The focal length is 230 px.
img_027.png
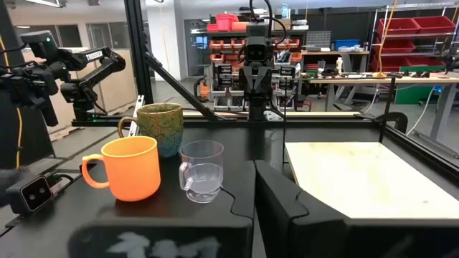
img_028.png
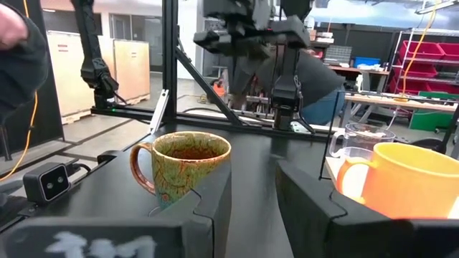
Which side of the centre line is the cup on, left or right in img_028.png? right
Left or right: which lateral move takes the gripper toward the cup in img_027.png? left
